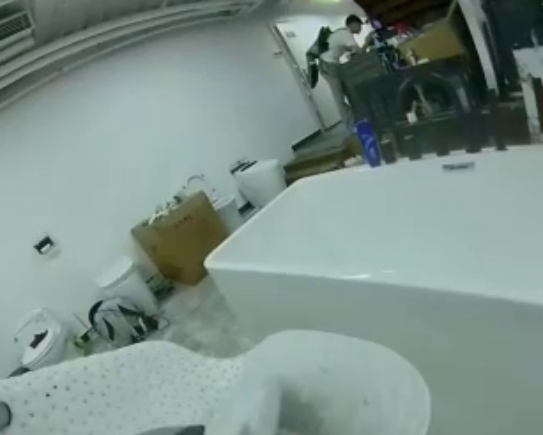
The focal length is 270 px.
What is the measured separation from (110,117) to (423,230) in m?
2.93

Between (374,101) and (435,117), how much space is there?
2.035ft

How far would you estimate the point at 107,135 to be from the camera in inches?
99.37

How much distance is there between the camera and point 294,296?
0.68 m

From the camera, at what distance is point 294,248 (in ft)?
3.95

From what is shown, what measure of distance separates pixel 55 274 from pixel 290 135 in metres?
3.71

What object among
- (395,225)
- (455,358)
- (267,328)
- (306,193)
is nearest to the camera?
(455,358)

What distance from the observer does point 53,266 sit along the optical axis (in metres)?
2.02

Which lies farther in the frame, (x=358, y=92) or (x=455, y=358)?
(x=358, y=92)

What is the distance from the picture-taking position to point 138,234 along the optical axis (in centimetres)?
245.7

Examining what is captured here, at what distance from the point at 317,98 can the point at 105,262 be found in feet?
13.79

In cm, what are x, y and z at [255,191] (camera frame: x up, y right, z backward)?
(31.2, -18.8, -332.9)

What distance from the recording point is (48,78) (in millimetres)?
2112

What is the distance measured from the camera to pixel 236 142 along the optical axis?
3597 mm

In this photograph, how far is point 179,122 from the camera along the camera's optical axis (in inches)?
121.63

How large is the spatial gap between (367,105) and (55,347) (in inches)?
139.63

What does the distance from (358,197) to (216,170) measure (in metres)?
2.50

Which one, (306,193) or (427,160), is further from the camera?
(306,193)

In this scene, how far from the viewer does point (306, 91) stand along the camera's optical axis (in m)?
4.59

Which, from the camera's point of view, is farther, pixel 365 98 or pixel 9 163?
pixel 365 98

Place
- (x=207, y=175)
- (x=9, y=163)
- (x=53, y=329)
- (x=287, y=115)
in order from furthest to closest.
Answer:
(x=287, y=115), (x=207, y=175), (x=9, y=163), (x=53, y=329)

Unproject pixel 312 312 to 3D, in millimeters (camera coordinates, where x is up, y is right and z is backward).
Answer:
(-239, 112, -671)

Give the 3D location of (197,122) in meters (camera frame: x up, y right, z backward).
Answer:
(1.175, -0.855, -3.246)
